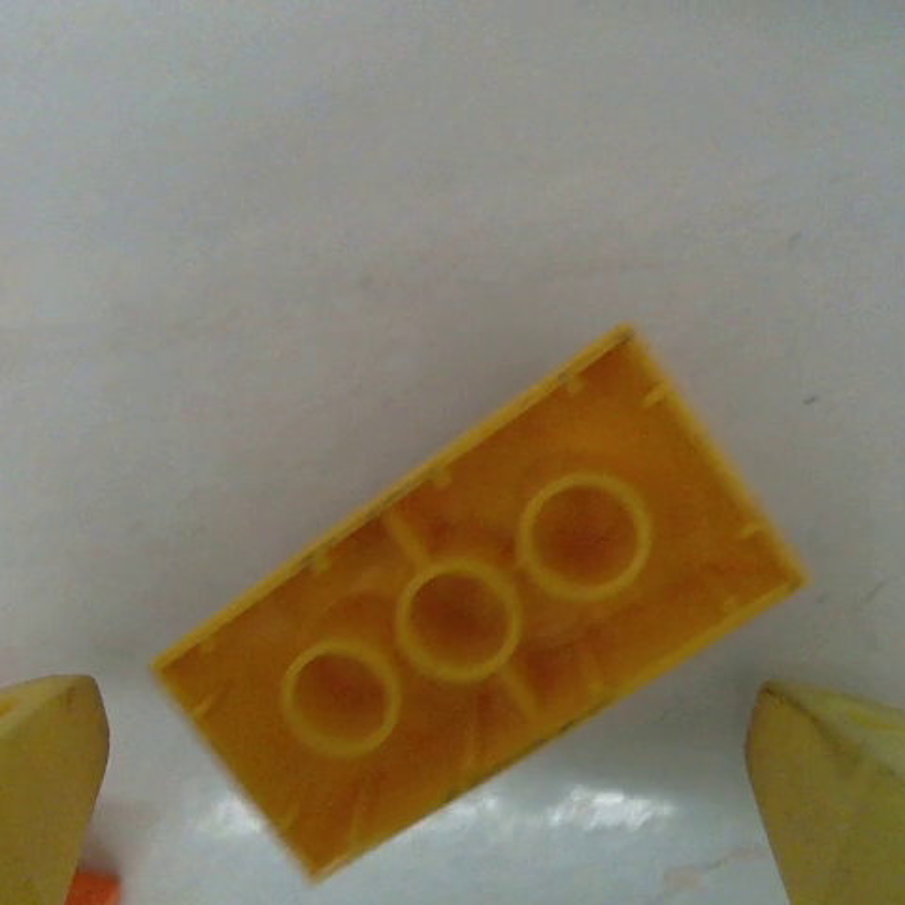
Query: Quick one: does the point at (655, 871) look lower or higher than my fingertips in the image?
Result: The point at (655, 871) is lower in the image.
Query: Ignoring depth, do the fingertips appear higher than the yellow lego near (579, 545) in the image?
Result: No.
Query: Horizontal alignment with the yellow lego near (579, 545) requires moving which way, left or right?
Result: The yellow lego near (579, 545) is positioned to the gripper's right.
